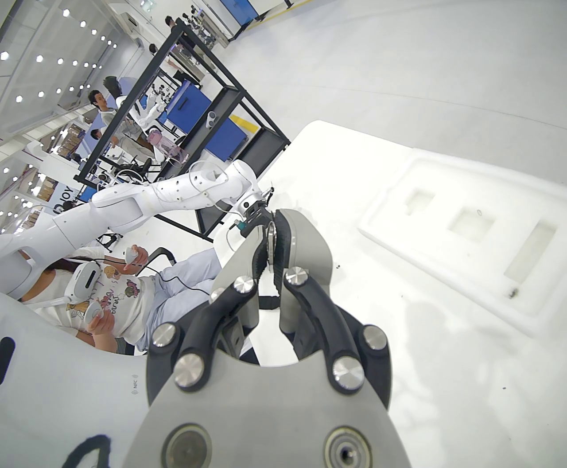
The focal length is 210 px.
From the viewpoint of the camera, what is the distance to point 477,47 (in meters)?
1.05

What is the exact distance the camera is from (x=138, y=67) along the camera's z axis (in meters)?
4.72

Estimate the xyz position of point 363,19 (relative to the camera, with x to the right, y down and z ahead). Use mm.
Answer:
(808, -1961, 1889)

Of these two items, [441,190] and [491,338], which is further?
[441,190]

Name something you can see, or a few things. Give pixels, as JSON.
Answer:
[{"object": "key", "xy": [270, 239]}]

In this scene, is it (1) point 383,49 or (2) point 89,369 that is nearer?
(2) point 89,369

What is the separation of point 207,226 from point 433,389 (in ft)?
3.68

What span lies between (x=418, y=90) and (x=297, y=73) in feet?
4.74

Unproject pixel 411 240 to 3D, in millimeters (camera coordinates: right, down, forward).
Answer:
(233, 28, 365)

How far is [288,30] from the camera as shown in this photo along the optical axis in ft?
9.93

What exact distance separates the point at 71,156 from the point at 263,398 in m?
5.90

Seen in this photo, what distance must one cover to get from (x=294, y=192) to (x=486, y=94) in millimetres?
1138

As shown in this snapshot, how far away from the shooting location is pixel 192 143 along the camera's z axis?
42.32 inches

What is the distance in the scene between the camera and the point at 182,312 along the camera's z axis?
859mm

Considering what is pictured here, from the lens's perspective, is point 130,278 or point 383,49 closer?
point 130,278

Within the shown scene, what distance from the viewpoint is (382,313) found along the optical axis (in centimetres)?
37.6

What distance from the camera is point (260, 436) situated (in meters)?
0.04

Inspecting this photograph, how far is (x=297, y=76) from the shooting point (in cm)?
218.2
